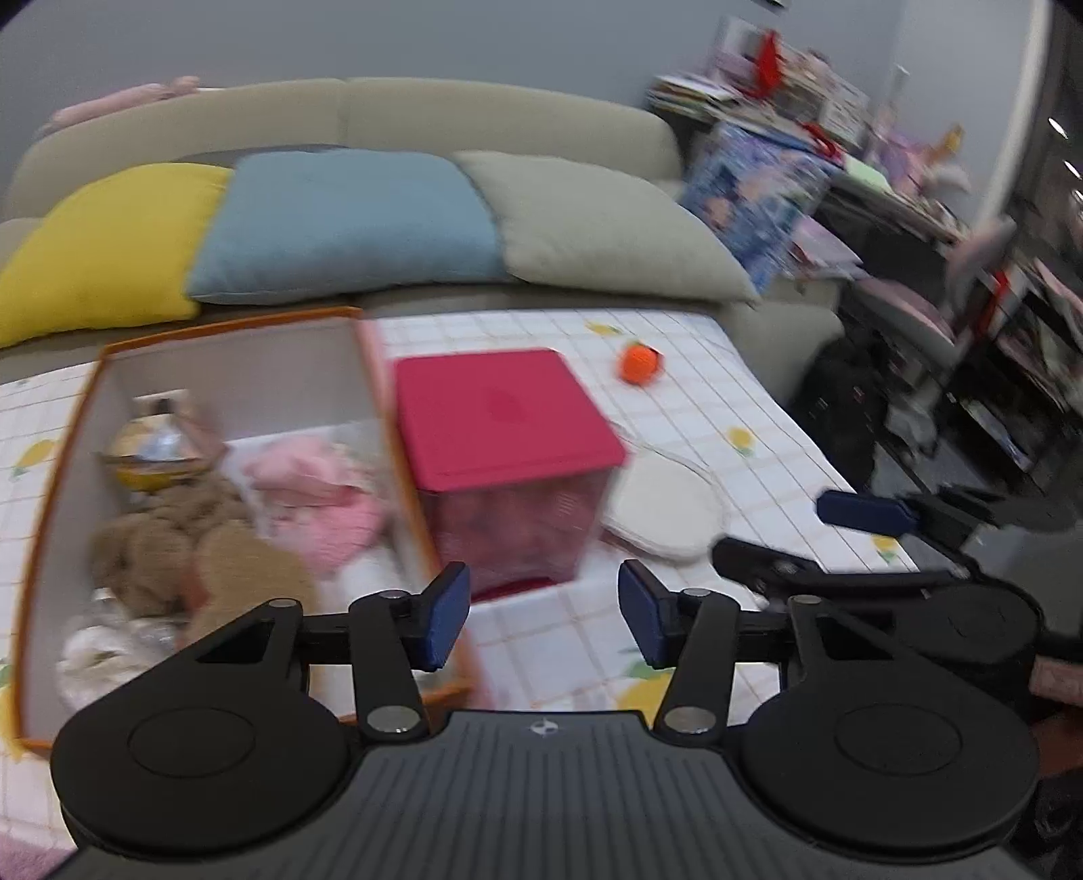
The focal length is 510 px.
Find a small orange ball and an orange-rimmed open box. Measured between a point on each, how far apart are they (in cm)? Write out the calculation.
Small orange ball: at (640, 363), depth ≈ 54.4 cm
Orange-rimmed open box: at (234, 330), depth ≈ 31.4 cm
Gap across the image ≈ 33.4 cm
Depth gap = 54.4 - 31.4 = 23.0 cm
Straight-line distance = √(gap across the image² + depth gap²) = √(33.4² + 23.0²) = 40.6 cm
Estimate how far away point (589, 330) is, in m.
0.629
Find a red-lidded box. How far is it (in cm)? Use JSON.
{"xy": [501, 407], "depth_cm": 29.1}
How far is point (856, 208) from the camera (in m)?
1.210
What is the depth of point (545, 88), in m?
1.218
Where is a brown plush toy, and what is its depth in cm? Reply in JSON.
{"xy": [183, 535], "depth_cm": 23.2}
